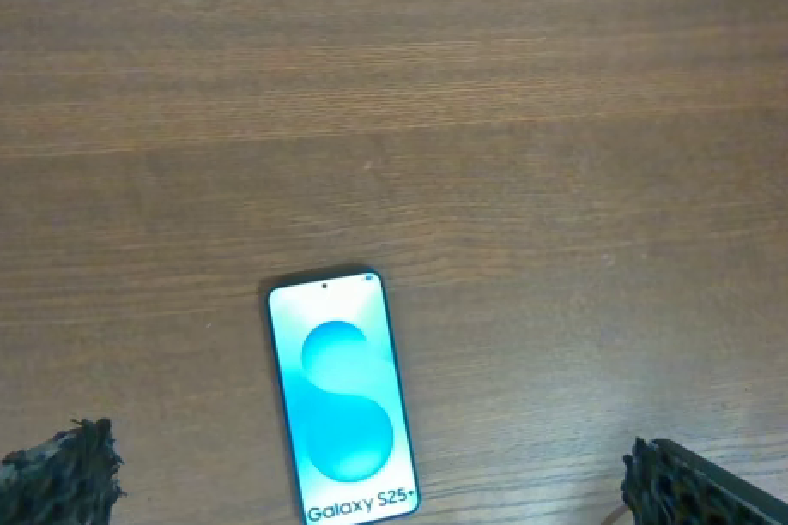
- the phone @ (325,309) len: 157 mm
